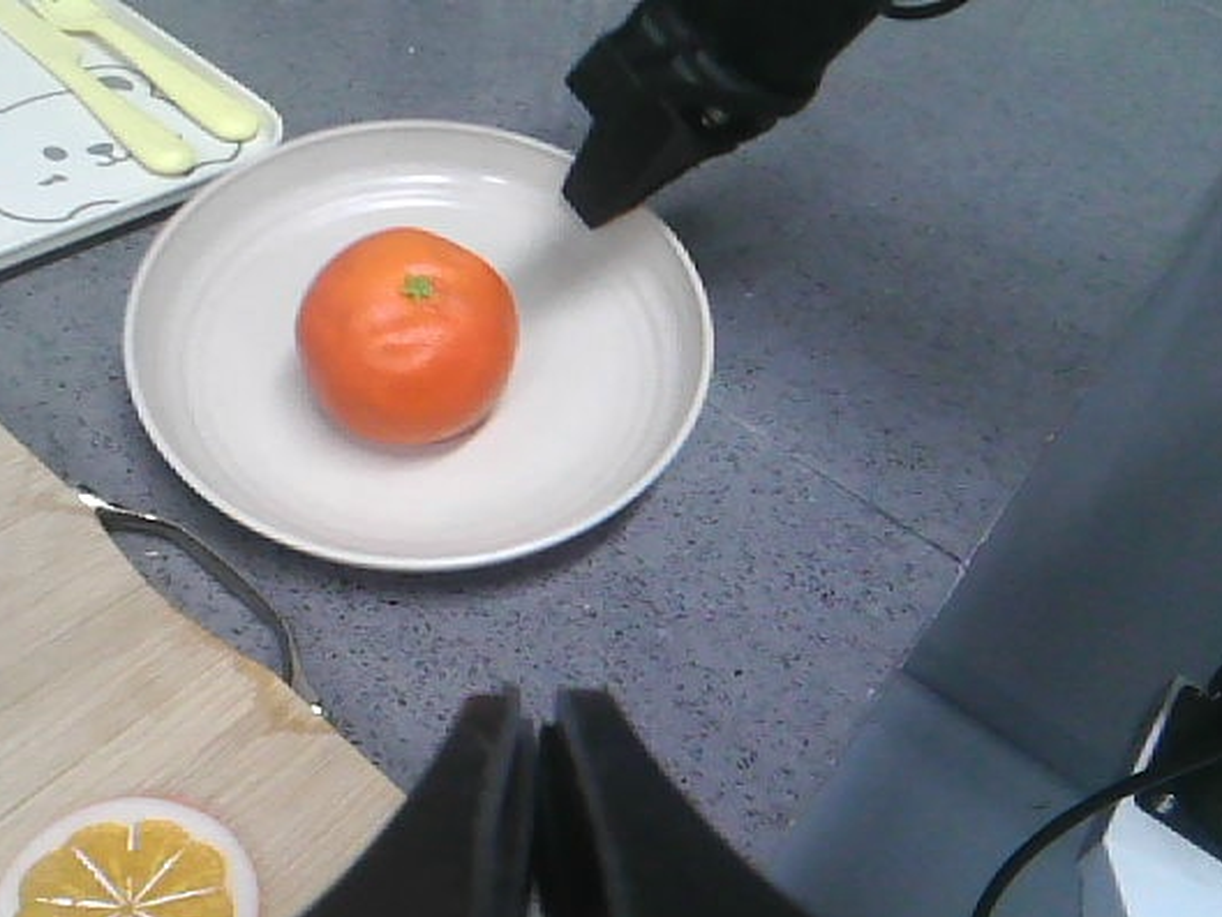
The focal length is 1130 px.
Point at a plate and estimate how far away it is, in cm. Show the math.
Pixel: (592, 416)
Edge pixels: (125, 345), (712, 345)
Size in the image = 712 - 125 = 587 px
Actual size ≈ 20.6 cm
Distance = focal length · actual size / size in the image = 1130 · 20.6 / 587 = 39.7 cm
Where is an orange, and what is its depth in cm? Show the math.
Pixel: (407, 322)
Edge pixels: (308, 289), (504, 388)
Size in the image = √((504 - 308)² + (388 - 289)²) = 220 px
Actual size ≈ 7.1 cm
Distance = focal length · actual size / size in the image = 1130 · 7.1 / 220 = 36.5 cm
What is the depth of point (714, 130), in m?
0.387
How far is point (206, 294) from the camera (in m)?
0.411
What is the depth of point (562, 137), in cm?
56.4
